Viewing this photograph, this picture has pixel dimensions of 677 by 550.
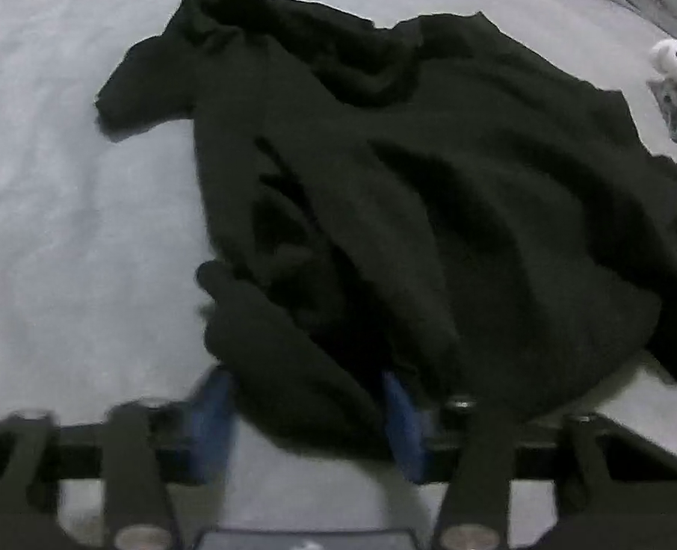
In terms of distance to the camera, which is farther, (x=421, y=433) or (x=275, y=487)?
(x=275, y=487)

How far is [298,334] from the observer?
0.521 ft

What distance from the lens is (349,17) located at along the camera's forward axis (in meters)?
0.324

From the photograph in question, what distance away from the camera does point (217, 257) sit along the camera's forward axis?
0.676 ft

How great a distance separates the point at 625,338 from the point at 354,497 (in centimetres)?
11.8

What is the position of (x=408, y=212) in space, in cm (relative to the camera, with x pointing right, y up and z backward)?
(2.2, 2.0, -17.8)

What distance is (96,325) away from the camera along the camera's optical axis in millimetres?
171

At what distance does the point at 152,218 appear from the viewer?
21.4 cm

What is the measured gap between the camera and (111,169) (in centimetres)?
22.9

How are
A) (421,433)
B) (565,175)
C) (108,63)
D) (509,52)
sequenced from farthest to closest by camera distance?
(509,52), (108,63), (565,175), (421,433)

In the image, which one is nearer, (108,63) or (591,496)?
(591,496)

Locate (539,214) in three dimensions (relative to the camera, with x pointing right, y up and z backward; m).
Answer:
(0.076, 0.022, -0.202)

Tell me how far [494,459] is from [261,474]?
0.284 ft

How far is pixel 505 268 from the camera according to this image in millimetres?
185

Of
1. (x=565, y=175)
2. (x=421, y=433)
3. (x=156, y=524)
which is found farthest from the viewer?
(x=565, y=175)

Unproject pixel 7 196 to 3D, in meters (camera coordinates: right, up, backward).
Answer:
(-0.135, 0.031, -0.199)

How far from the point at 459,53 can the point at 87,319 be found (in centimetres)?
36.1

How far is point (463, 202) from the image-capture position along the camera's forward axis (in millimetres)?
190

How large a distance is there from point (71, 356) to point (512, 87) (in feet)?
1.103

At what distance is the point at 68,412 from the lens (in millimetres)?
147

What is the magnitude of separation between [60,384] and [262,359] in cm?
6.3

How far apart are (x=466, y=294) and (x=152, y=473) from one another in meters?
0.132
